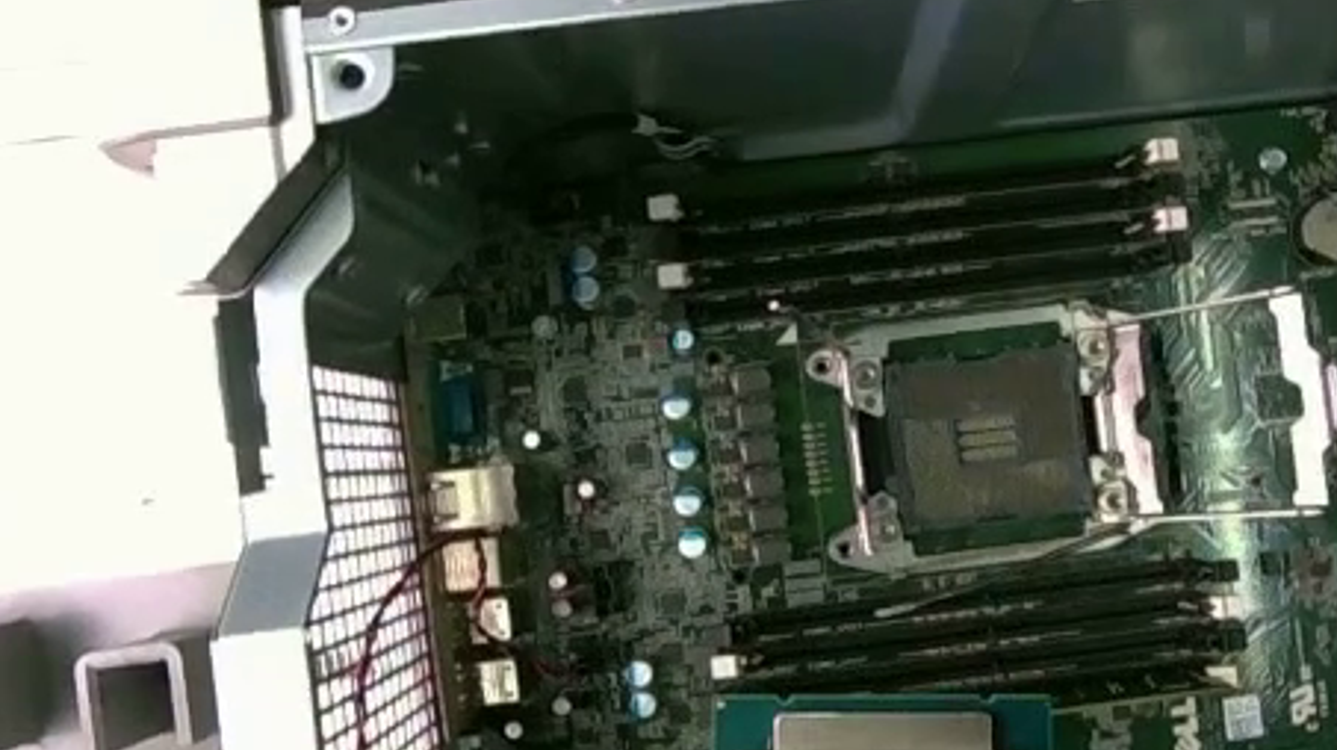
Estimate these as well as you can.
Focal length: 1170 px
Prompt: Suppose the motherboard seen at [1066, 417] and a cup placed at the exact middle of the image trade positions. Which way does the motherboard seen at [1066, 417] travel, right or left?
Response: Left.

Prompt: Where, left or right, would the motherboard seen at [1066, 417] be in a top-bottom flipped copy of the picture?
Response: Right.

